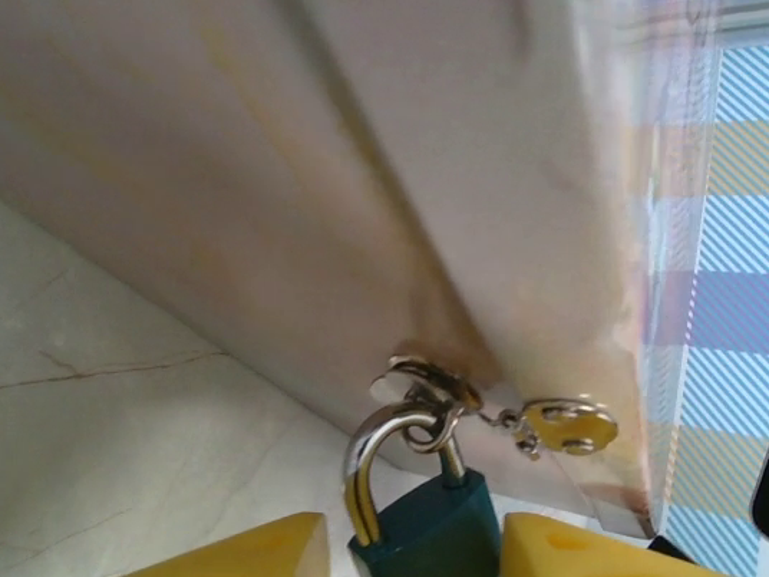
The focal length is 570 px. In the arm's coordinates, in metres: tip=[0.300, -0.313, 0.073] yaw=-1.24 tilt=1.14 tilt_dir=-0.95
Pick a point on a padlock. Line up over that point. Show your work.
Padlock: at (426, 550)
Spot straight below the gripper: (415, 542)
Offset right in the image ≈ -0.003 m
Offset up in the image ≈ 0.001 m
Image right, in the arm's axes = (cos(yaw), sin(yaw)) = (cos(-1.24), sin(-1.24)) = (0.325, -0.946)
Image up, in the arm's axes = (-sin(yaw), cos(yaw)) = (0.946, 0.325)
Move = offset right × image right + offset up × image up = -0.003 × (0.325, -0.946) + 0.001 × (0.946, 0.325) = (0.000, 0.003) m
New position = tip + move = (0.300, -0.313) + (0.000, 0.003) = (0.300, -0.310) m
Distance to move = √(0.000² + 0.003²) = 0.003 m
Lined up before the move (within 0.02 m)? 0.003 < 0.02, so yes
